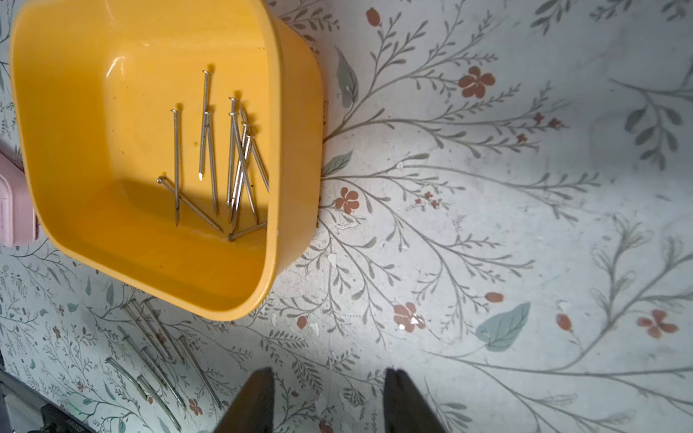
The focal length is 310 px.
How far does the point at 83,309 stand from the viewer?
0.376 meters

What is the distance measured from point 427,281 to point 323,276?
0.071 metres

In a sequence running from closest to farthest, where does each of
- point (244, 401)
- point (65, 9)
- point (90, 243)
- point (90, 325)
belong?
point (244, 401) < point (65, 9) < point (90, 243) < point (90, 325)

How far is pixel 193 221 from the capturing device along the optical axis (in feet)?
0.833

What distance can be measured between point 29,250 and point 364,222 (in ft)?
1.672

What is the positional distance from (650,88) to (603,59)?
0.067ft

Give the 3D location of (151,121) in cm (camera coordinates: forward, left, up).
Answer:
(25.4, 16.8, 7.6)

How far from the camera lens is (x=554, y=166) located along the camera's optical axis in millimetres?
149

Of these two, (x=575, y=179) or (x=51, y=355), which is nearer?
(x=575, y=179)

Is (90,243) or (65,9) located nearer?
(65,9)

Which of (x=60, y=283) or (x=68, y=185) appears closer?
(x=68, y=185)

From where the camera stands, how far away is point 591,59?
0.446 feet

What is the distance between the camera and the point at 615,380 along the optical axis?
0.509ft

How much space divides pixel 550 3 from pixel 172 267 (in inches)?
10.12

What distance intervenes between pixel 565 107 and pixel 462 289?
0.097 m

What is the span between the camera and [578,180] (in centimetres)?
14.6

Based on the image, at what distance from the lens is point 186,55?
0.224m

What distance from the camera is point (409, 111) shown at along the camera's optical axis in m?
0.170

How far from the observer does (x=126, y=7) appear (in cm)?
17.8

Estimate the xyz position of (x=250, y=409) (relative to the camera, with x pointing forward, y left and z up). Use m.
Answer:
(0.075, 0.024, -0.044)

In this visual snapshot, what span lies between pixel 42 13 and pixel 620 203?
0.347 meters

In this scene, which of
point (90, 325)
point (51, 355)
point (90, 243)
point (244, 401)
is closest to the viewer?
point (244, 401)

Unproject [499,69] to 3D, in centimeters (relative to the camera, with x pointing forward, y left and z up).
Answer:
(15.0, -7.3, 6.6)
